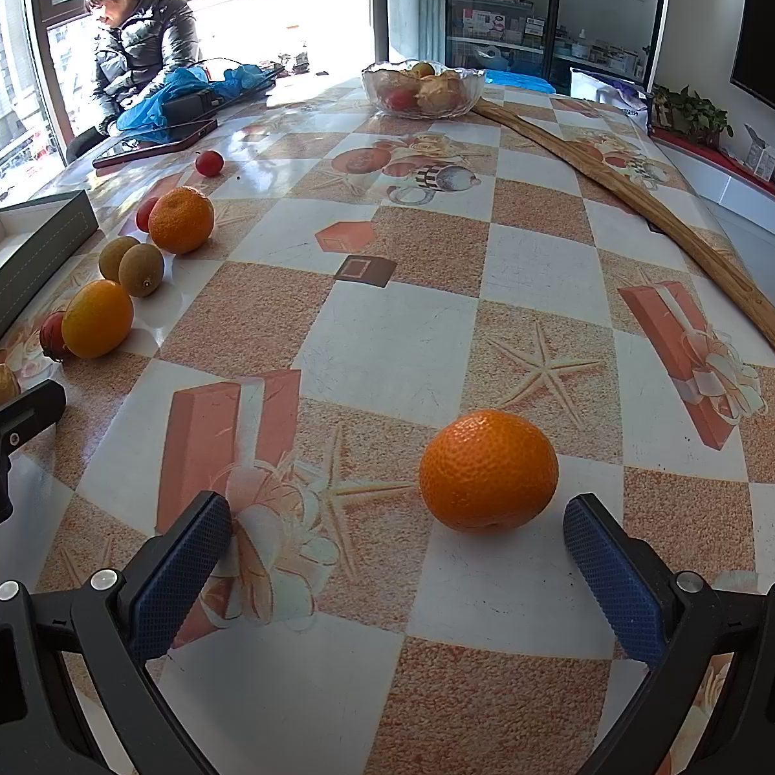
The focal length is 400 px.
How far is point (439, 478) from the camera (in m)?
0.09
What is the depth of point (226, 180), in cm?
24.6
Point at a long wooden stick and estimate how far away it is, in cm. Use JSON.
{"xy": [650, 211], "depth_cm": 20.6}
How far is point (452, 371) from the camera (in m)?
0.14
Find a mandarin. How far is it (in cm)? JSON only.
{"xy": [488, 469], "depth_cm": 8.7}
